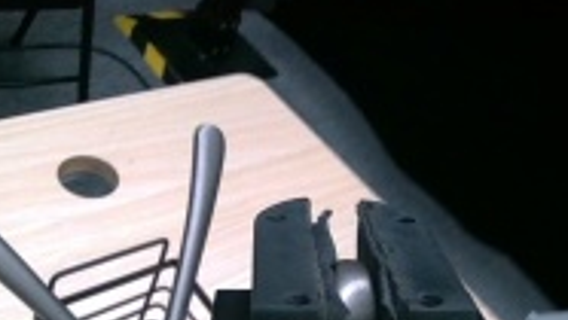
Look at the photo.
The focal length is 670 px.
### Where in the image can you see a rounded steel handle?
<352, 309>

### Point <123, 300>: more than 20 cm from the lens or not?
yep

